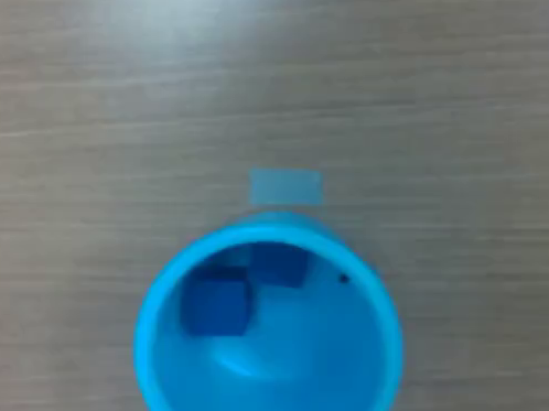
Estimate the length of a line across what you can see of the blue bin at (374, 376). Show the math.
Physical size ≈ 10.0 cm
Edges: (135, 337), (401, 337)
Apparent size = 401 - 135 = 266 px
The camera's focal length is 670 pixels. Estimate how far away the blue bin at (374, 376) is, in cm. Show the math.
Depth = focal length × physical size / apparent size = 670 × 10.0 / 266 = 25.2 cm
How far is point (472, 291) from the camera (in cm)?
31.8
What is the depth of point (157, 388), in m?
0.261
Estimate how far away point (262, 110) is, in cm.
30.6
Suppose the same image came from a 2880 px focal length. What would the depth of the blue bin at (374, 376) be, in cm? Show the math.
Depth = focal length × physical size / apparent size = 2880 × 10.0 / 266 = 108.3 cm
